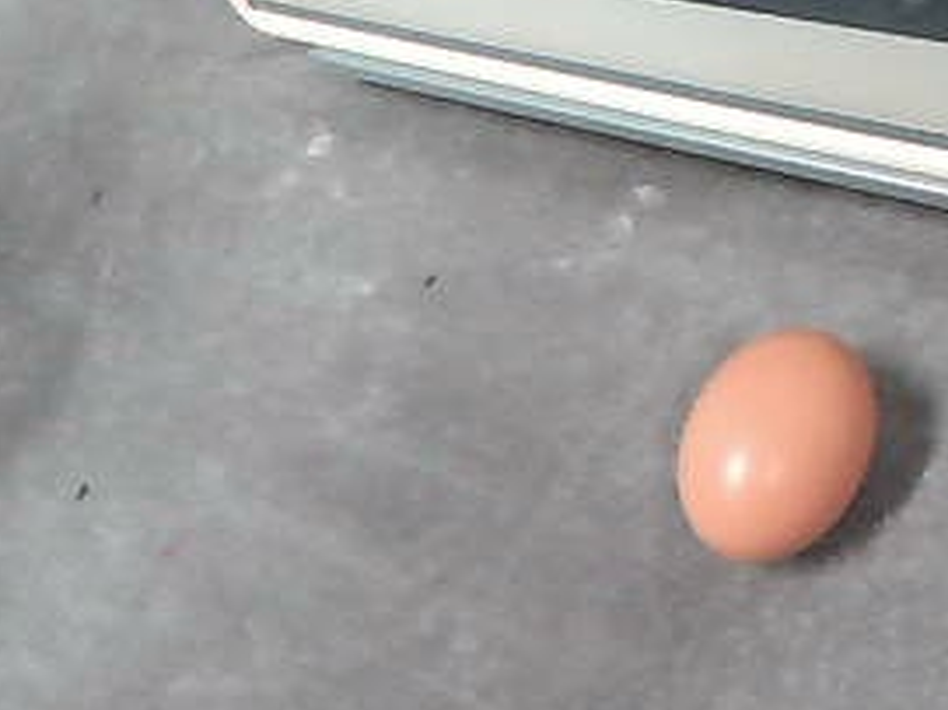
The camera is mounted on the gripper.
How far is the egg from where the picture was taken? about 13.8 in
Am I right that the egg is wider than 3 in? no
